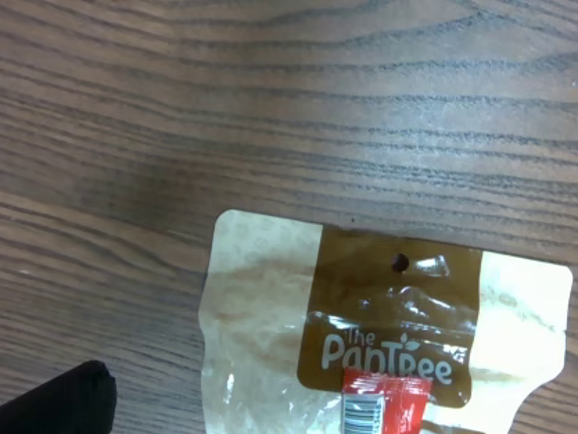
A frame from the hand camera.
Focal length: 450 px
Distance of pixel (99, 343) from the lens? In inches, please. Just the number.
8.2
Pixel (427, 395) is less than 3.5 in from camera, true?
No
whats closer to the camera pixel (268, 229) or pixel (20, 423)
pixel (20, 423)
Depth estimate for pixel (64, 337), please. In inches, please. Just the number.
8.2
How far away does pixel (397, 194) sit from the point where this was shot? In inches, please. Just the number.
7.3
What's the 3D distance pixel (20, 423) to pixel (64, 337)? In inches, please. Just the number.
5.9
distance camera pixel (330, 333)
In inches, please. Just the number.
7.0
